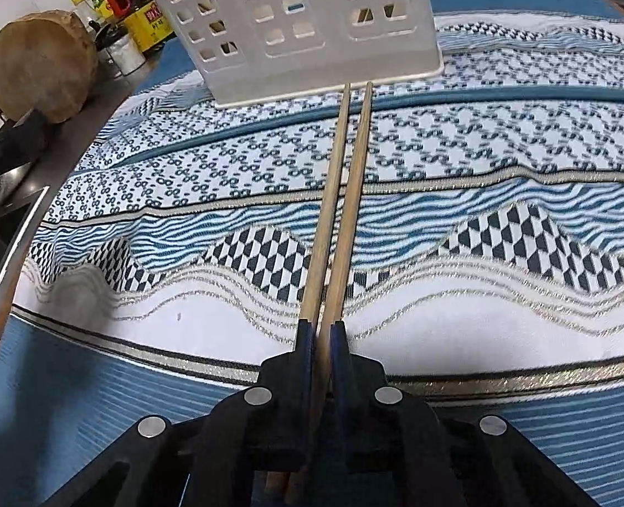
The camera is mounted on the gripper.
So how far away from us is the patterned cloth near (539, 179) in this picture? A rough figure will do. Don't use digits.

fourteen centimetres

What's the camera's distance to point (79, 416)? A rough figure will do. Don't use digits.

sixteen centimetres

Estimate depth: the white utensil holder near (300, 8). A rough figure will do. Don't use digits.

eighteen centimetres

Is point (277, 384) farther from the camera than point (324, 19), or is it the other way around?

point (324, 19)

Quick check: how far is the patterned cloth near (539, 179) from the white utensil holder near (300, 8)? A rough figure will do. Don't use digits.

seventeen centimetres

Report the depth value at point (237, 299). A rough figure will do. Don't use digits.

sixteen centimetres

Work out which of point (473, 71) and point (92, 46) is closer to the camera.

point (473, 71)

